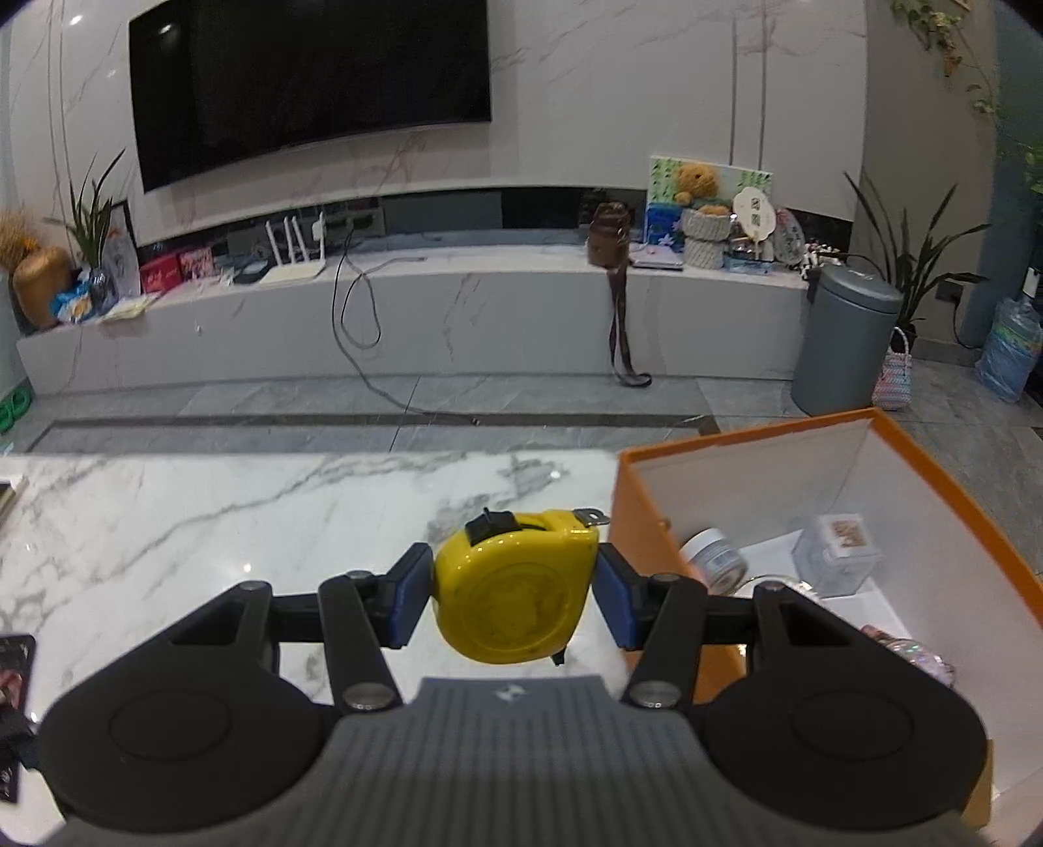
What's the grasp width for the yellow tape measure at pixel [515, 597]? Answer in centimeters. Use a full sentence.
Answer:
Side to side, the width of the yellow tape measure at pixel [515, 597] is about 4 cm.
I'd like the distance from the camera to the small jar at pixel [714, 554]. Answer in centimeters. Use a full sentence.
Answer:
From the viewpoint of this photo, the small jar at pixel [714, 554] is 28 cm away.
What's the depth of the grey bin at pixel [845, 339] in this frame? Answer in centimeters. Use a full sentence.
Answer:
The grey bin at pixel [845, 339] sits 100 cm from the camera.
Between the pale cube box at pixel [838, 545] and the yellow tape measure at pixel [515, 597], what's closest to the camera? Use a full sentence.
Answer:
Out of the pale cube box at pixel [838, 545] and the yellow tape measure at pixel [515, 597], closest to the camera is the yellow tape measure.
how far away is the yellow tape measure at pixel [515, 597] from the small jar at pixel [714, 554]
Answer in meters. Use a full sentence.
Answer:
The yellow tape measure at pixel [515, 597] lies at a distance from the small jar at pixel [714, 554] of about 0.20 m.
